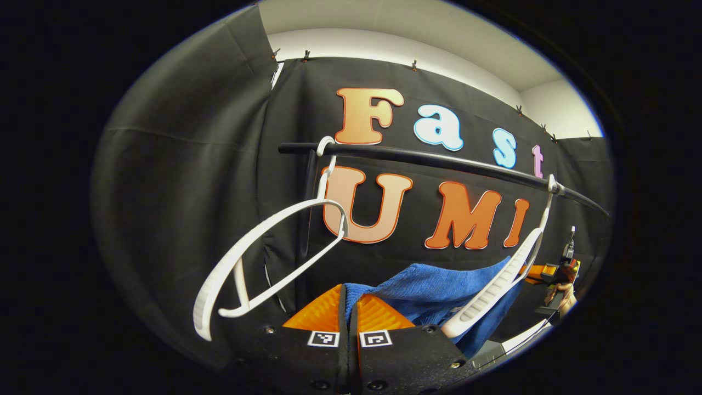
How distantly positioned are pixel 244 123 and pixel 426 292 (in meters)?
0.697

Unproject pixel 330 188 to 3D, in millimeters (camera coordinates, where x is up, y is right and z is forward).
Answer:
(47, -75, 630)

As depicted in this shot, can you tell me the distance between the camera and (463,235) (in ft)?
2.037

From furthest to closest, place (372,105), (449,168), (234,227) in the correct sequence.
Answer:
(372,105)
(234,227)
(449,168)

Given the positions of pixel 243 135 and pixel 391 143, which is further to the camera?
pixel 391 143

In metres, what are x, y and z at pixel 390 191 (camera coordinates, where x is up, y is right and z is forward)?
(0.038, 0.139, 0.615)

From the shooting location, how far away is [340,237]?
356mm

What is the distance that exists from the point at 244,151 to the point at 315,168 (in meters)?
0.462

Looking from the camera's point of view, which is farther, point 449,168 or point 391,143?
point 391,143

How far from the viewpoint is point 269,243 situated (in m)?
0.635

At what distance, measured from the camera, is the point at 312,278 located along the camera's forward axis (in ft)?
2.281

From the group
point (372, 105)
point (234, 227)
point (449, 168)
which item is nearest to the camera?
point (449, 168)

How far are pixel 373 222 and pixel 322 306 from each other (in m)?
0.550

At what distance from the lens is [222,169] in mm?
411

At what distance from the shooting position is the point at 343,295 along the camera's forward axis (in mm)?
110

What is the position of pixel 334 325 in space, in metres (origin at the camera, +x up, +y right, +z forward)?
(-0.080, -0.010, 0.074)

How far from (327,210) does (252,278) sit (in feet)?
1.432

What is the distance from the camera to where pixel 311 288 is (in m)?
0.705

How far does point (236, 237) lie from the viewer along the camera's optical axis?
48.5cm

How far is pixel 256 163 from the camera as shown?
0.595m

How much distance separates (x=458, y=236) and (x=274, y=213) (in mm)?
760

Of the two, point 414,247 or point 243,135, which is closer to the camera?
point 243,135

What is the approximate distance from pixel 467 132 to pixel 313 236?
2.719 feet
